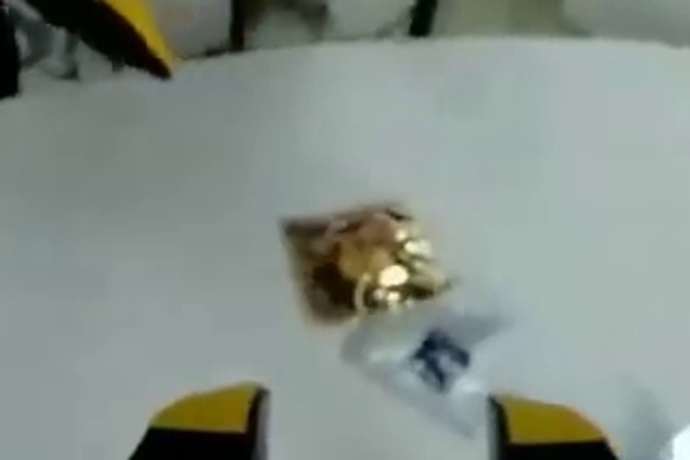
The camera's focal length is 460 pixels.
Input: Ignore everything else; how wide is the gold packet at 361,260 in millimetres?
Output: 65 millimetres, roughly.
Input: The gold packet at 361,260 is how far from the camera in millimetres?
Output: That's 209 millimetres.
